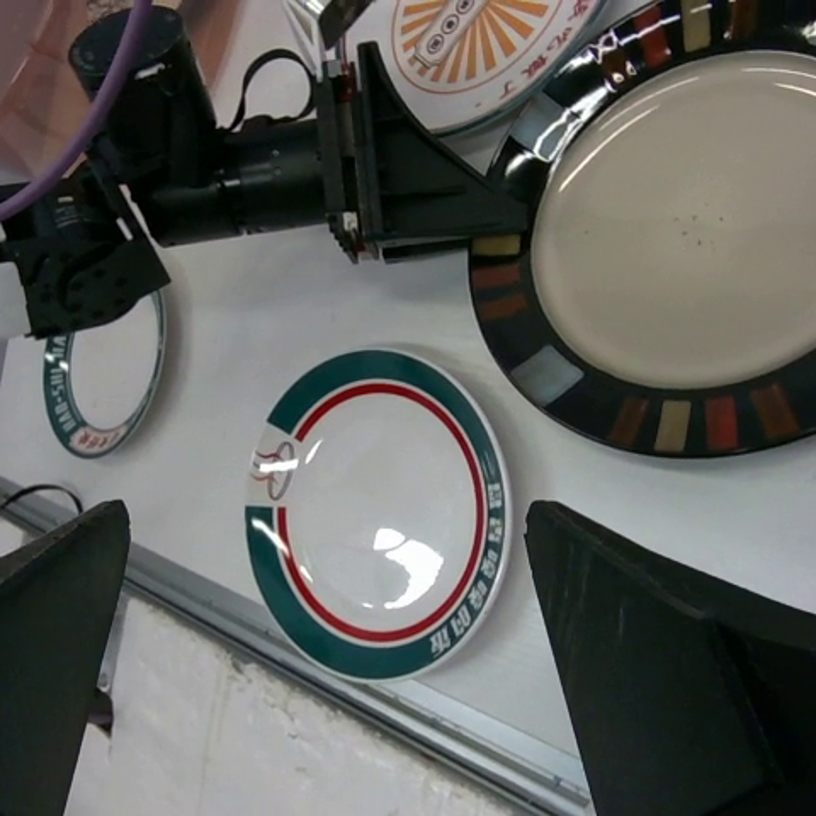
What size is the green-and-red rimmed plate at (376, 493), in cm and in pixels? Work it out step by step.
True size: about 19.2 cm
Edge pixels: (377, 351), (377, 680)
Size in pixels = 680 - 351 = 329 px
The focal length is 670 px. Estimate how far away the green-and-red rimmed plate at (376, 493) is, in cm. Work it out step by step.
Depth = focal length * true size / size in pixels = 670 * 19.2 / 329 = 39.1 cm
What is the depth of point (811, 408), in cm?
26.1
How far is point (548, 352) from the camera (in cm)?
33.9
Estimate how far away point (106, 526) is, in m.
0.13
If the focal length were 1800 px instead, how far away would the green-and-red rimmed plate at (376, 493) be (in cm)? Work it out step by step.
Depth = focal length * true size / size in pixels = 1800 * 19.2 / 329 = 105.0 cm
